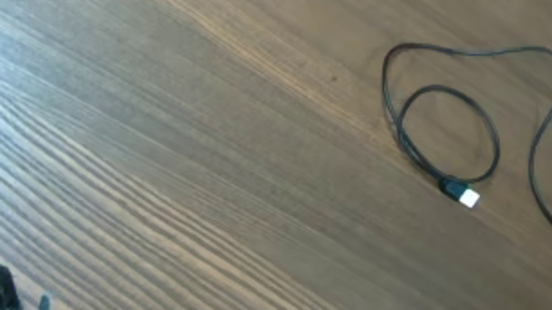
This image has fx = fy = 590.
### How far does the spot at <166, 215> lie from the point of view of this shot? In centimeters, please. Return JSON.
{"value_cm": 39.5}

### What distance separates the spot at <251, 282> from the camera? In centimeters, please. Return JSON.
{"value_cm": 39.9}

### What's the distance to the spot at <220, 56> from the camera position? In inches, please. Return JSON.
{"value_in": 17.4}

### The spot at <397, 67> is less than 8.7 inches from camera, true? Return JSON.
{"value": false}

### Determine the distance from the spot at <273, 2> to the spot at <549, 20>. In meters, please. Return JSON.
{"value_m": 0.300}

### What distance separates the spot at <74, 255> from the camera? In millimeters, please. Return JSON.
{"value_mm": 370}

